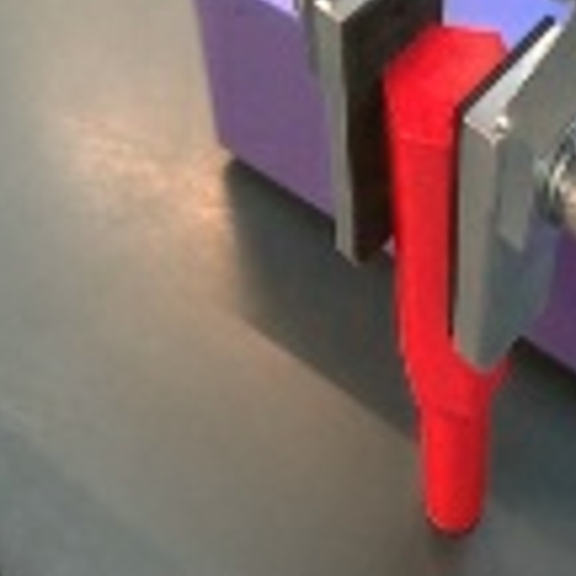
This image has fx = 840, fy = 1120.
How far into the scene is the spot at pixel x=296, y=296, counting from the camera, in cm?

24.2 centimeters or so.

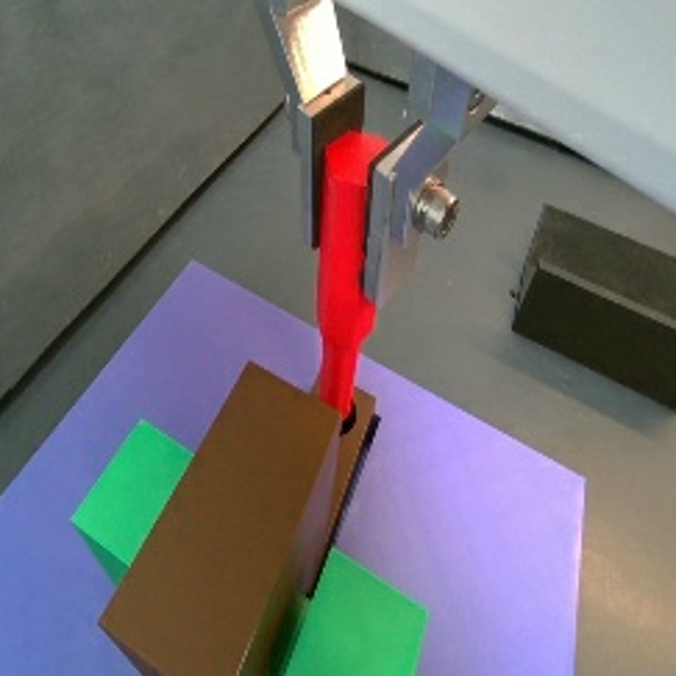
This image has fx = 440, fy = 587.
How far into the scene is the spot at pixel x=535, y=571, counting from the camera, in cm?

18.3 centimeters or so.

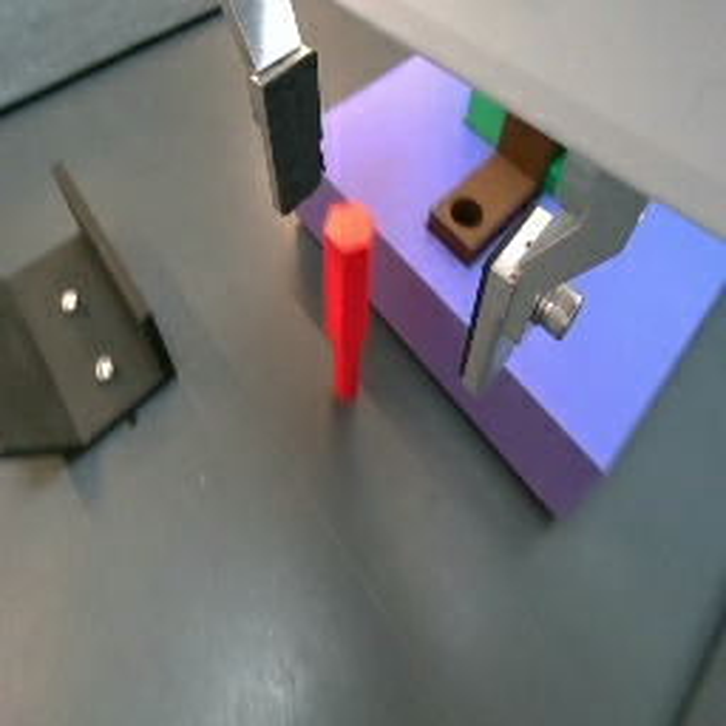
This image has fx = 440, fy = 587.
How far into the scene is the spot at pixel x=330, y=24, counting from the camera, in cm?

44.3 centimeters or so.

